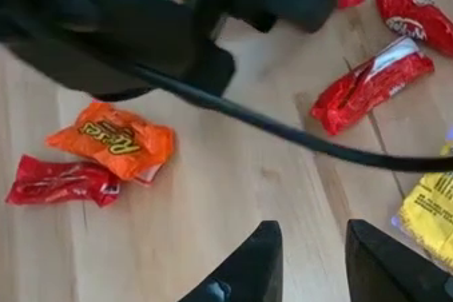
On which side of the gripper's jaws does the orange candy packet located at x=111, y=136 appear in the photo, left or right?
left
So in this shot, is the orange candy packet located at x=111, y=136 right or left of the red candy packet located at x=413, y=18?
left
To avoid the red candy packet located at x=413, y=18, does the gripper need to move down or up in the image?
down
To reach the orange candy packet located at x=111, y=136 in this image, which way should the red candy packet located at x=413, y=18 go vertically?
down
